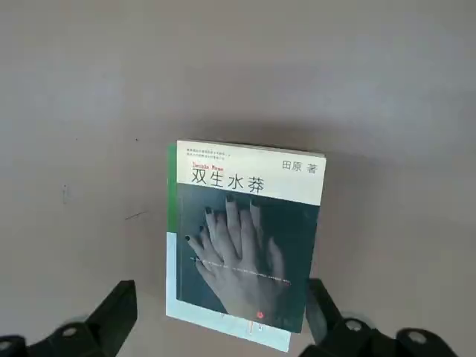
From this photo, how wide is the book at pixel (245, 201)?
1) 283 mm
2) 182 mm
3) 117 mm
2
